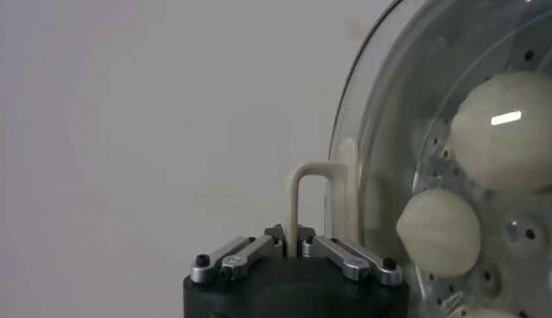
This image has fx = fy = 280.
The real-world distance between point (152, 227) and point (37, 292) is approximately 0.194 m.
The real-world distance between point (166, 111) and point (143, 162) is approximately 0.094 m.
The real-world distance between point (70, 283) and point (44, 33) is approximately 0.413 m.
From the lens, point (70, 283) is about 0.437 m away.
The estimated depth of point (44, 33) from the camera is 0.476 m.
The depth of point (37, 292) is 0.432 m.
In camera coordinates, point (103, 275) has a depth of 0.442 m.
The camera depth at point (143, 162) is 0.465 m.
